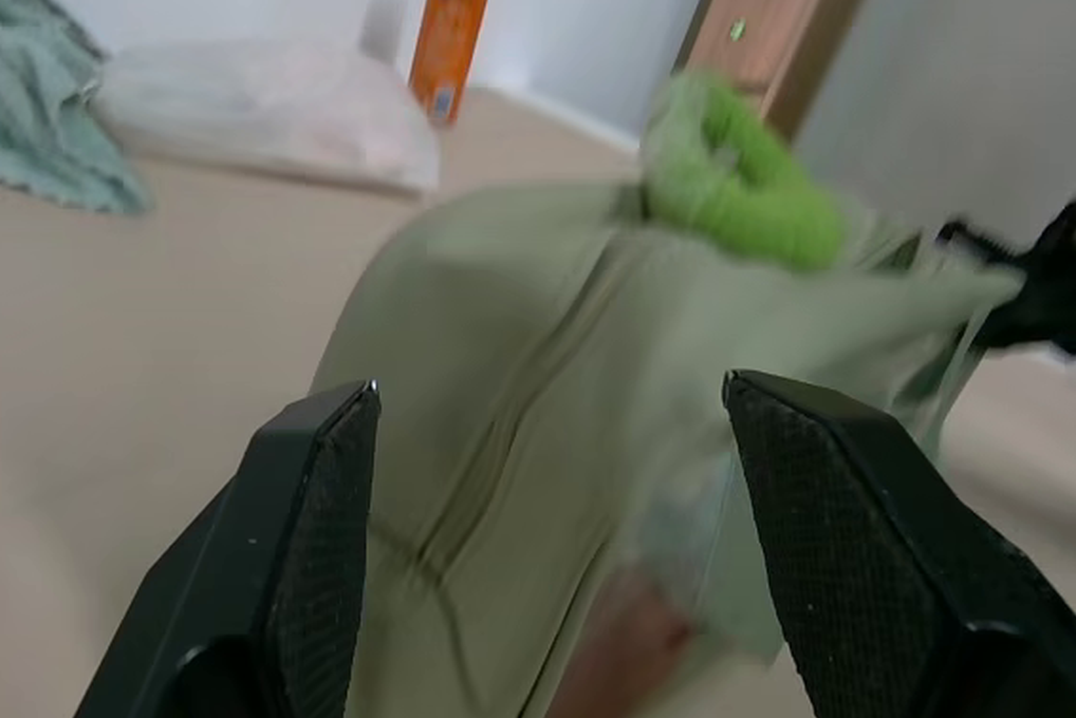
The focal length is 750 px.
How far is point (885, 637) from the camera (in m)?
0.065
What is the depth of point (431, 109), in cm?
72.8
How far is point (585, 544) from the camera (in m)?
0.145
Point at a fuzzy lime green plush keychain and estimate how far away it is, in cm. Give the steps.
Pixel: (722, 179)
Edges: (648, 131), (844, 218)
Span in pixels = sqrt((844 - 648)**2 + (218 - 131)**2) = 214 px
Actual span ~ 5.7 cm
Distance from the camera = focal length * actual span / span in pixels = 750 * 5.7 / 214 = 20.0 cm
